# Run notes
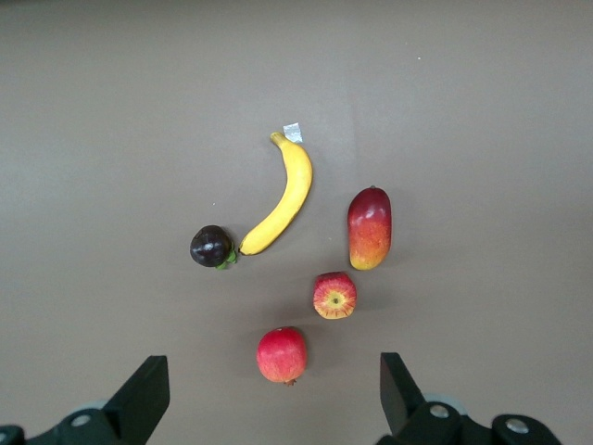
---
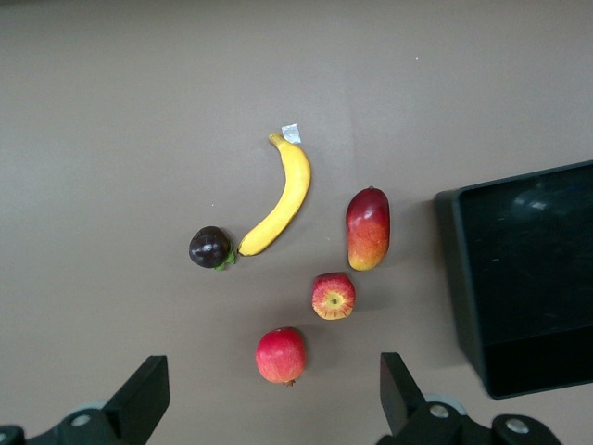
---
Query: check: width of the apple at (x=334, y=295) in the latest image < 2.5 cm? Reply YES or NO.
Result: NO.
